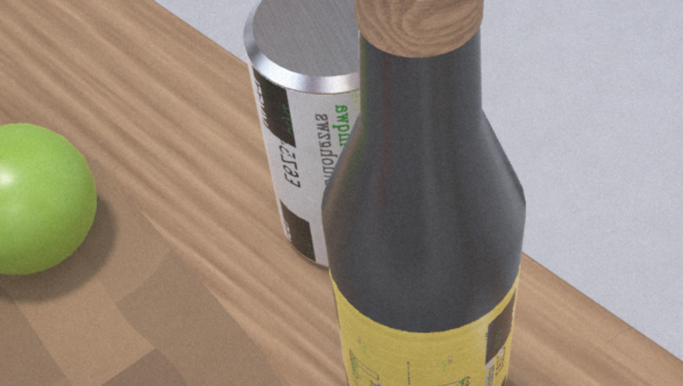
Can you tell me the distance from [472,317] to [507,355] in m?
0.055

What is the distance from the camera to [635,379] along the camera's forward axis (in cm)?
40.8

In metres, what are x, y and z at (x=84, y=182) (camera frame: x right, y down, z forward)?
(-0.111, -0.004, 0.438)

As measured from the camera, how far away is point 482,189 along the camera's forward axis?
26.8 centimetres

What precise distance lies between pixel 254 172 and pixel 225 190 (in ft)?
0.056

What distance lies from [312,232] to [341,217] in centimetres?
14.7

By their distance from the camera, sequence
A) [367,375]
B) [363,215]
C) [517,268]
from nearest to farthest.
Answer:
[363,215] → [517,268] → [367,375]

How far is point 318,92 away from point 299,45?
21 mm

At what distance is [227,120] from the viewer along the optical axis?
0.509m

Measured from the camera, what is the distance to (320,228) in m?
0.423

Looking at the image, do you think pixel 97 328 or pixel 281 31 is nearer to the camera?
pixel 281 31

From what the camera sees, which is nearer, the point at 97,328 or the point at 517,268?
the point at 517,268

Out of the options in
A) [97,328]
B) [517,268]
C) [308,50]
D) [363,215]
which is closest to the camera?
[363,215]

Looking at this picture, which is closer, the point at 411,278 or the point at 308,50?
the point at 411,278

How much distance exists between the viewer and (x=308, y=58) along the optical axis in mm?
360

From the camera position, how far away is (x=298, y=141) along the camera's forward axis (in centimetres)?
38.0

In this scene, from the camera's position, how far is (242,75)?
1.732 ft

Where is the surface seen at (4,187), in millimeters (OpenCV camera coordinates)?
(-138, -2, 415)

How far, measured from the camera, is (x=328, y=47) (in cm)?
36.3

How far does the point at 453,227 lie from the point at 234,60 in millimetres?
291

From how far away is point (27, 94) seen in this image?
531mm

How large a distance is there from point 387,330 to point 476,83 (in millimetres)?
90

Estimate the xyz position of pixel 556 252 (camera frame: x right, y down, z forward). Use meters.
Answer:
(0.274, 0.075, 1.288)
